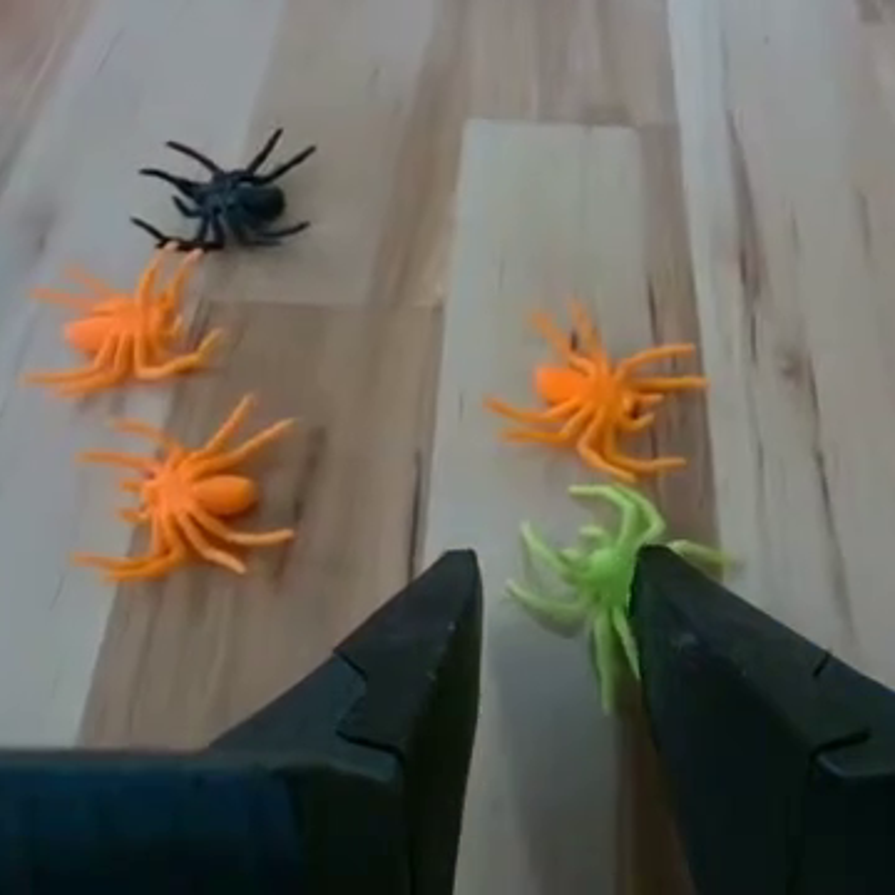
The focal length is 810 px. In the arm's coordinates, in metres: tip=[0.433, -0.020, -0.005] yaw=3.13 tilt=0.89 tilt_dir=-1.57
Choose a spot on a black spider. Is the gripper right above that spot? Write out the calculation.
Black spider: at (222, 202)
Spot straight below the gripper: (563, 611)
Error right in the image ≈ -0.061 m
Error up in the image ≈ 0.077 m
Image right, in the arm's axes = (cos(yaw), sin(yaw)) = (cos(3.13), sin(3.13)) = (-1.000, 0.012)
Image up, in the arm's axes = (-sin(yaw), cos(yaw)) = (-0.012, -1.000)
Move = error right × image right + error up × image up = -0.061 × (-1.000, 0.012) + 0.077 × (-0.012, -1.000) = (0.060, -0.078) m
Goal = tip + move = (0.433, -0.020) + (0.060, -0.078) = (0.493, -0.098) m
Length of the move = √(0.060² + (-0.078)²) = 0.098 m
Lined up (within 0.02 m)? 0.098 ≥ 0.02, so no
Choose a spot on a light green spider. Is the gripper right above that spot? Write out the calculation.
Light green spider: at (600, 560)
Spot straight below the gripper: (563, 611)
Error right in the image ≈ 0.006 m
Error up in the image ≈ 0.007 m
Image right, in the arm's axes = (cos(yaw), sin(yaw)) = (cos(3.13), sin(3.13)) = (-1.000, 0.012)
Image up, in the arm's axes = (-sin(yaw), cos(yaw)) = (-0.012, -1.000)
Move = error right × image right + error up × image up = 0.006 × (-1.000, 0.012) + 0.007 × (-0.012, -1.000) = (-0.006, -0.007) m
Goal = tip + move = (0.433, -0.020) + (-0.006, -0.007) = (0.427, -0.027) m
Length of the move = √((-0.006)² + (-0.007)²) = 0.009 m
Lined up (within 0.02 m)? 0.009 < 0.02, so yes
